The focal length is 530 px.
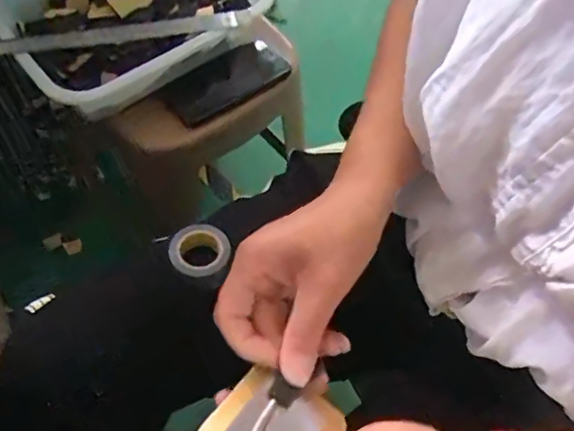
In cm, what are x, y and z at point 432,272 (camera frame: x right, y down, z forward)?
(9.9, 4.0, 38.0)

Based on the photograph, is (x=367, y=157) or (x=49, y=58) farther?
(x=49, y=58)

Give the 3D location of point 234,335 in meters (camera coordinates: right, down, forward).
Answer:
(-0.031, 0.069, 0.297)

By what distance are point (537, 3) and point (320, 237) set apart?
14.9 centimetres

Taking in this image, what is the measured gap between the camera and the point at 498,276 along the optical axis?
355 mm

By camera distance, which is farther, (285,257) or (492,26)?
(285,257)

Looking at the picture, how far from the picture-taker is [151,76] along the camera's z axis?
0.627m

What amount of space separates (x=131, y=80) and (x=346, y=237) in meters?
0.402

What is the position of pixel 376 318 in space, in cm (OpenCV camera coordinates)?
(6.3, 7.6, 39.0)

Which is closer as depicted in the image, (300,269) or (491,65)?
(491,65)

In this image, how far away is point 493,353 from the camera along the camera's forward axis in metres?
0.350

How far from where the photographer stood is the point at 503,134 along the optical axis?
266 millimetres

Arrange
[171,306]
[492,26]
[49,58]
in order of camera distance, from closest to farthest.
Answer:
[492,26], [49,58], [171,306]

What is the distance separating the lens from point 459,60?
260 millimetres

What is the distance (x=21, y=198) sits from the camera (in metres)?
0.966

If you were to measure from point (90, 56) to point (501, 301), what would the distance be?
0.534 metres

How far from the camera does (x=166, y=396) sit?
81.7 cm

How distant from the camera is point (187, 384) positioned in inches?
32.75

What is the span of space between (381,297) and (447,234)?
6.4cm

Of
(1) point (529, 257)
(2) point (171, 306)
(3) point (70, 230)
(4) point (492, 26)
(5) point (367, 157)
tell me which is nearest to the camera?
(4) point (492, 26)

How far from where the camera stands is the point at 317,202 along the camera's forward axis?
1.071 feet

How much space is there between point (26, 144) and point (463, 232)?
2.231 ft

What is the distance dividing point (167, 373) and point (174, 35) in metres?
0.507
